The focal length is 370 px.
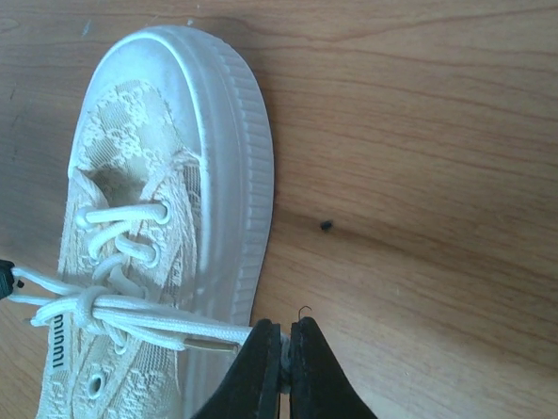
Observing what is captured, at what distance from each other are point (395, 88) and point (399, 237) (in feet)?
0.196

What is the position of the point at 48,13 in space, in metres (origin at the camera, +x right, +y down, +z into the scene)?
(-0.180, -0.153, 0.284)

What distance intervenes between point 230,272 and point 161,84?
77 mm

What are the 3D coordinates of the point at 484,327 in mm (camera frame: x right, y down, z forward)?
(70, 40, 125)

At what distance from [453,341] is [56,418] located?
0.147 meters

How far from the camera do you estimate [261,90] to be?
179mm

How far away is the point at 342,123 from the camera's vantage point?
0.156m

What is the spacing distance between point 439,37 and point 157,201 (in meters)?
0.124

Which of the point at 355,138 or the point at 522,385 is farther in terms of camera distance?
the point at 355,138

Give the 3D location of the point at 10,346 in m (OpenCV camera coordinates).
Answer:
(-0.194, 0.099, 0.265)

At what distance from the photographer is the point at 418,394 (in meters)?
0.133

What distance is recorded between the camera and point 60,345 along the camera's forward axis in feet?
0.476

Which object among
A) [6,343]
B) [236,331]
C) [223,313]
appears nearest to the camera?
[236,331]

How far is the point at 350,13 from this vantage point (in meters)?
0.159

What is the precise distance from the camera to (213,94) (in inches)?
5.60

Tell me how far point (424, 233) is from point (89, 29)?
25.9cm

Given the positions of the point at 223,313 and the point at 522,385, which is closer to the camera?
the point at 522,385

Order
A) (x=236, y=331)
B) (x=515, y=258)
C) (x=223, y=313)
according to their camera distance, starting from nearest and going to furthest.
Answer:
(x=236, y=331) → (x=515, y=258) → (x=223, y=313)

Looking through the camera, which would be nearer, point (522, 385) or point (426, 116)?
point (522, 385)

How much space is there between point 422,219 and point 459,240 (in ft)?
0.049

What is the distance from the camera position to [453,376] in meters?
0.128

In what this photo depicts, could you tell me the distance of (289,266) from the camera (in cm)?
16.3

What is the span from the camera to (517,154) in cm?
12.4
